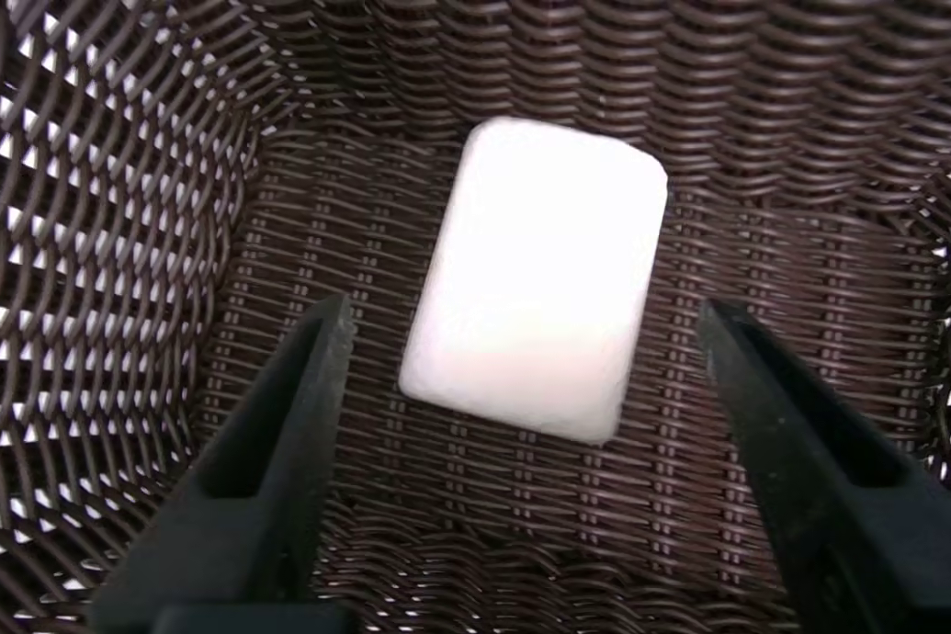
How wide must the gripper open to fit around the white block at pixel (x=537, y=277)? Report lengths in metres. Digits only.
0.066

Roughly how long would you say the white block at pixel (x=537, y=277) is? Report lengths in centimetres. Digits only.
9.2

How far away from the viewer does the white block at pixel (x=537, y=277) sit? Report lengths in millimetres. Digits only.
177

